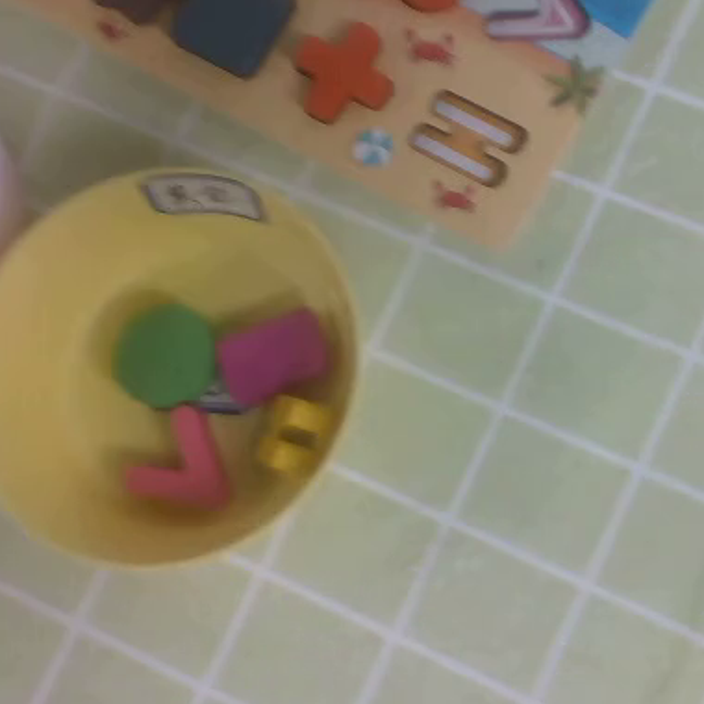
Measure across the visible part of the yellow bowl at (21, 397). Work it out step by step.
Actual span: about 12.5 cm
Edge pixels: (68, 550), (251, 184)
Apparent span = sqrt((251 - 68)^2 + (550 - 184)^2) = 409 px
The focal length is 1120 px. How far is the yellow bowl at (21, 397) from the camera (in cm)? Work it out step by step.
Distance = focal length * actual span / apparent span = 1120 * 12.5 / 409 = 34.2 cm
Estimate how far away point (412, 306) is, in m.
0.383
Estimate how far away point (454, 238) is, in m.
0.385
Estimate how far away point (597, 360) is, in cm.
37.3
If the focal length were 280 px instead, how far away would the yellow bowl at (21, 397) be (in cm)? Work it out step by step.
Distance = focal length * actual span / apparent span = 280 * 12.5 / 409 = 8.6 cm
